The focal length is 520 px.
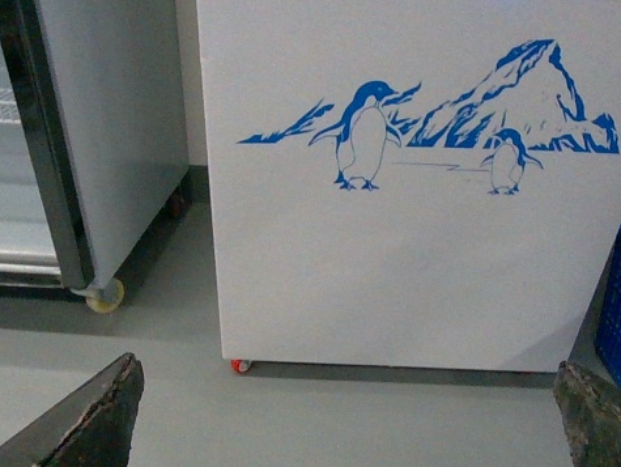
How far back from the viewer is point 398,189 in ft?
1.980

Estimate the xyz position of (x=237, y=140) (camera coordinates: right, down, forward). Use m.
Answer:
(-0.082, -0.102, 0.588)

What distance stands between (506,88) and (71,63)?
1.710ft

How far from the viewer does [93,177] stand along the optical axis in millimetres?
740

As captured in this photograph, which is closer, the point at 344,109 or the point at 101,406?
the point at 101,406

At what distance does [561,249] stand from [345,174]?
28.1 cm

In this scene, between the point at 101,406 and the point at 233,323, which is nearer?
the point at 101,406

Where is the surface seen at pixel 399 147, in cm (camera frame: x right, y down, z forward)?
(9.7, -9.4, 58.1)

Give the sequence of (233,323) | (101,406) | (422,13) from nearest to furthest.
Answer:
(101,406), (422,13), (233,323)

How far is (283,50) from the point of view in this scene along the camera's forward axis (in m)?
0.552

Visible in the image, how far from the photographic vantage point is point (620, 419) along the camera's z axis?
8.0 cm

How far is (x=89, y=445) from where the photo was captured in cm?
7.6

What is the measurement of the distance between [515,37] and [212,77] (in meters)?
0.310

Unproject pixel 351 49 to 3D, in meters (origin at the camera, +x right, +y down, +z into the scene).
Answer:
(0.041, -0.187, 0.545)

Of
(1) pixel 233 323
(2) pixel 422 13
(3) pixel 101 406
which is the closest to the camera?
(3) pixel 101 406

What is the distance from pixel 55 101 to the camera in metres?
0.648

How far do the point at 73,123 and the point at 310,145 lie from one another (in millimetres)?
327

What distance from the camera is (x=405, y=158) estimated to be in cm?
58.5

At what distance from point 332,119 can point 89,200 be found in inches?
15.02

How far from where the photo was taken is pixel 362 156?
0.587 m

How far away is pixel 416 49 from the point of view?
54.2cm

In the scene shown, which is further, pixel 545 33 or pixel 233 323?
pixel 233 323

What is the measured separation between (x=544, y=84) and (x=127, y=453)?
0.565m
